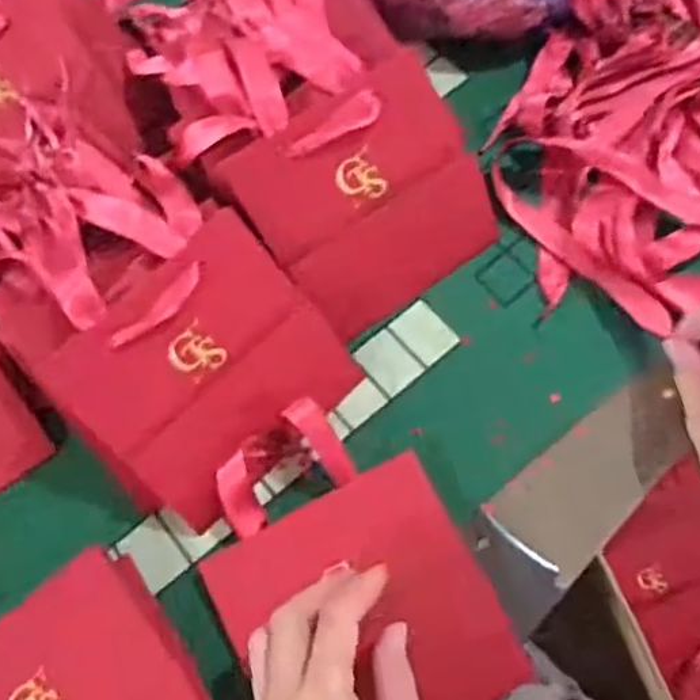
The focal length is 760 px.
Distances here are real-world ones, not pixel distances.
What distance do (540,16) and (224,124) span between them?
0.25 metres

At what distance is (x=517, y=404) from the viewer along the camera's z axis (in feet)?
1.56

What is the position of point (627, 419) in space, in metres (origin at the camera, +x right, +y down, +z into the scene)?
(0.166, 0.041, 0.460)

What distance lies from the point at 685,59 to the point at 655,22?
35mm

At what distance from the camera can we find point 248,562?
0.43m

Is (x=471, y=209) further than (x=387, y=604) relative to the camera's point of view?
Yes

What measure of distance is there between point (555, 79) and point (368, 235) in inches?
7.88

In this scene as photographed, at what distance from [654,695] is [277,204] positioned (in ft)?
1.74

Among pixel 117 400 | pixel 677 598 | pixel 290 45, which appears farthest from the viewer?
pixel 677 598

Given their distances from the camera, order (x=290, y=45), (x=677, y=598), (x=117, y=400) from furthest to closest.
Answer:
(x=677, y=598) > (x=290, y=45) > (x=117, y=400)

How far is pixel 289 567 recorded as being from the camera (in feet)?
1.42

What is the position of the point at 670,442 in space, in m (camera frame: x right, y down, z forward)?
(0.190, 0.055, 0.457)

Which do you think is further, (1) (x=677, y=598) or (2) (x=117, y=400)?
(1) (x=677, y=598)

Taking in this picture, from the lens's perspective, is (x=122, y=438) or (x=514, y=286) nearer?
(x=122, y=438)

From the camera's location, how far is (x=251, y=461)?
44.8 centimetres

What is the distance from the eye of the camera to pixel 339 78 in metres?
0.46

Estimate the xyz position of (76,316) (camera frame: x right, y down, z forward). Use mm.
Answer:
(-148, -18, 405)

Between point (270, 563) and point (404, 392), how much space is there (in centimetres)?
13.3

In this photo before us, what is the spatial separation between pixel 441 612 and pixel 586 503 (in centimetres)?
10.6

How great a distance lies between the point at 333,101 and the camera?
44.8 centimetres

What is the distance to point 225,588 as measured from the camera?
43.2cm

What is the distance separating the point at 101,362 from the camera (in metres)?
0.41

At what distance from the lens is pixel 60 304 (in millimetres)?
410
